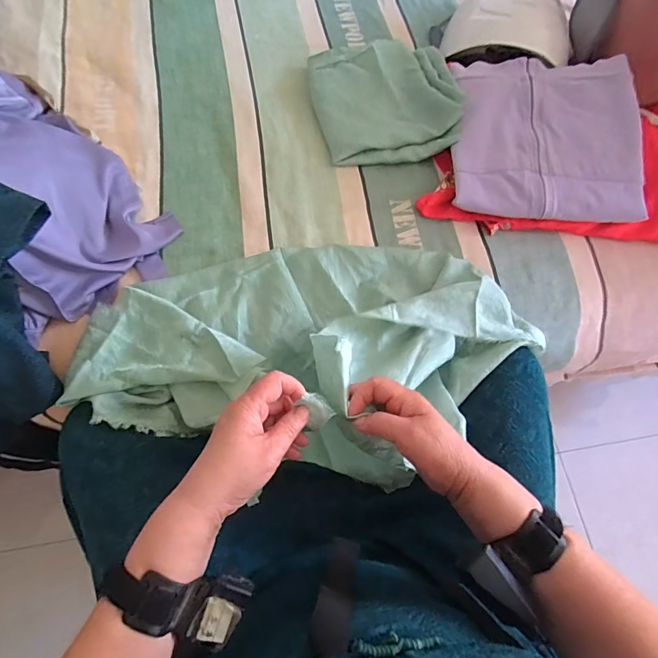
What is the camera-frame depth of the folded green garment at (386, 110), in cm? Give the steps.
Opposite edges: (311, 102), (463, 102)
Physical size across the line of sight ≈ 27.0 cm
Size in pixels = 463 − 311 = 152 px
Focal length ≈ 410 px
Distance = focal length × physical size ÷ size in pixels = 410 × 27.0 ÷ 152 = 72.8 cm
